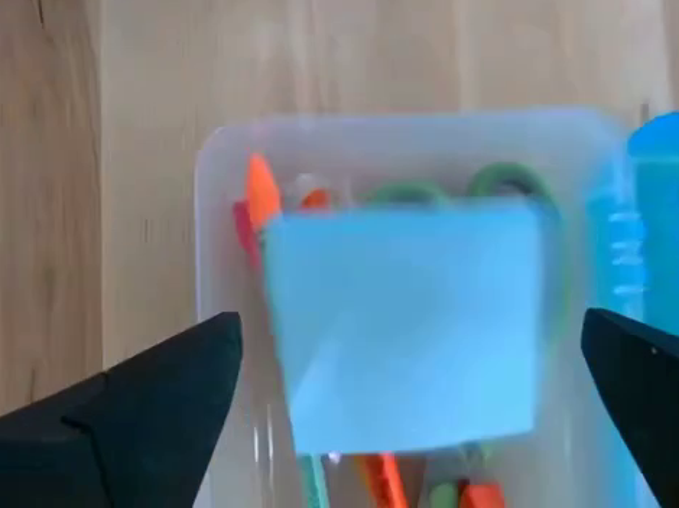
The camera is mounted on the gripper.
The straight-line distance between the gripper tips and the orange pencil located at (259,184) is 3.1 inches.
